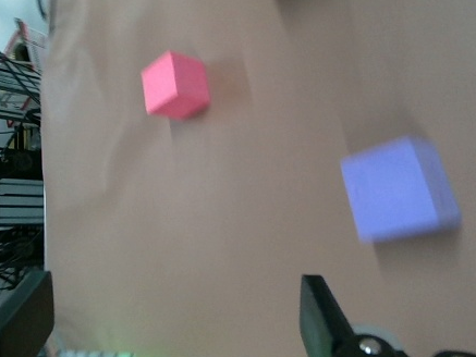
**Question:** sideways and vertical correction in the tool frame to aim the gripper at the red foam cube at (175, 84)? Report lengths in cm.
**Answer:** The gripper should go 2.4 centimetres to the left and 7.4 centimetres up.

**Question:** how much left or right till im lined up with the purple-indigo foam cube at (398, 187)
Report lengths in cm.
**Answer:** My estimate is 14.7 centimetres to the right.

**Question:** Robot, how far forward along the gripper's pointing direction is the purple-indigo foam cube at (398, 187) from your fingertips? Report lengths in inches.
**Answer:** 5.3 inches in the pointing direction.

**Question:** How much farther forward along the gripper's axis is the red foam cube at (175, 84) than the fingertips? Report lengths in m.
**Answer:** The red foam cube at (175, 84): 0.343 metres.

